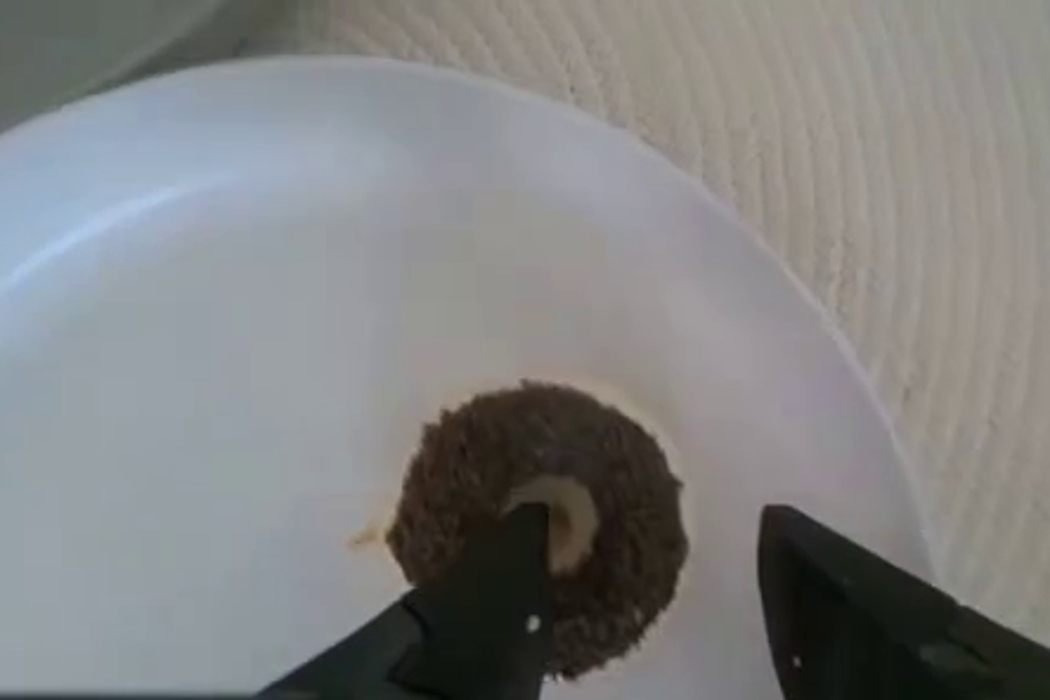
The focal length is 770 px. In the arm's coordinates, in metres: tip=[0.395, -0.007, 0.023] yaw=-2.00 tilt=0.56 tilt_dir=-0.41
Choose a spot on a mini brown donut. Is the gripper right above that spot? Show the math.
Mini brown donut: pixel (530, 441)
Where the gripper would land: (658, 552)
Offset right in the image: about -0.020 m
Offset up in the image: about 0.017 m
Image right, in the arm's axes = (cos(yaw), sin(yaw)) = (cos(-2.00), sin(-2.00)) = (-0.416, -0.909)
Image up, in the arm's axes = (-sin(yaw), cos(yaw)) = (0.909, -0.416)
Move = offset right * image right + offset up * image up = -0.020 * (-0.416, -0.909) + 0.017 * (0.909, -0.416) = (0.024, 0.011) m
Target = tip + move = (0.395, -0.007) + (0.024, 0.011) = (0.419, 0.004) m
Distance to move = sqrt(0.024^2 + 0.011^2) = 0.026 m
Lined up (within 0.02 m)? 0.026 >= 0.02, so no
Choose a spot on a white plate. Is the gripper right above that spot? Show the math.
White plate: pixel (173, 306)
Where the gripper would land: (658, 552)
Offset right in the image: about -0.086 m
Offset up in the image: about 0.044 m
Image right, in the arm's axes = (cos(yaw), sin(yaw)) = (cos(-2.00), sin(-2.00)) = (-0.416, -0.909)
Image up, in the arm's axes = (-sin(yaw), cos(yaw)) = (0.909, -0.416)
Move = offset right * image right + offset up * image up = -0.086 * (-0.416, -0.909) + 0.044 * (0.909, -0.416) = (0.076, 0.060) m
Target = tip + move = (0.395, -0.007) + (0.076, 0.060) = (0.471, 0.053) m
Distance to move = sqrt(0.076^2 + 0.060^2) = 0.097 m
Lined up (within 0.02 m)? 0.097 >= 0.02, so no
